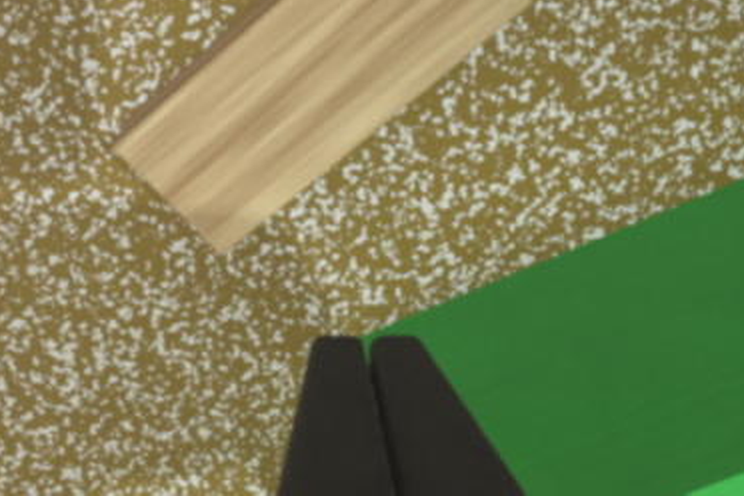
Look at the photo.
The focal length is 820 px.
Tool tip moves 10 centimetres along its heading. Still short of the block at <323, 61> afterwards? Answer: No.
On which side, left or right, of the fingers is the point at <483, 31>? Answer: Right.
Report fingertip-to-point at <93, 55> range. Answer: 9.6 centimetres.
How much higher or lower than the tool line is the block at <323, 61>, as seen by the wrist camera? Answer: Up 1.6 centimetres.
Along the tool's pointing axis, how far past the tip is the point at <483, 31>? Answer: 6.9 centimetres.
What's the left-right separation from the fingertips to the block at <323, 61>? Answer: Left 0.1 centimetres.
